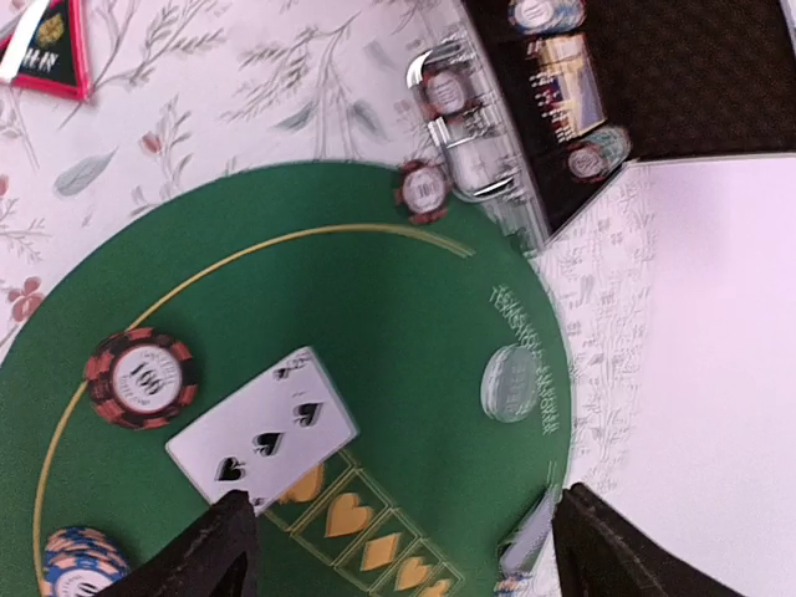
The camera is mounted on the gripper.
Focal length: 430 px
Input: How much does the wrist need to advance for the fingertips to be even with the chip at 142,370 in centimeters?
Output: 5.6
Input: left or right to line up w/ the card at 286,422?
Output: left
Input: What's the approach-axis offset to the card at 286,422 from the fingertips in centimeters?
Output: 9.6
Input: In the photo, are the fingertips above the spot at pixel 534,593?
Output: yes
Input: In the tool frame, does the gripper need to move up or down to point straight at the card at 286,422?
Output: down
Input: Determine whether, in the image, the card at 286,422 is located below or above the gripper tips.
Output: above
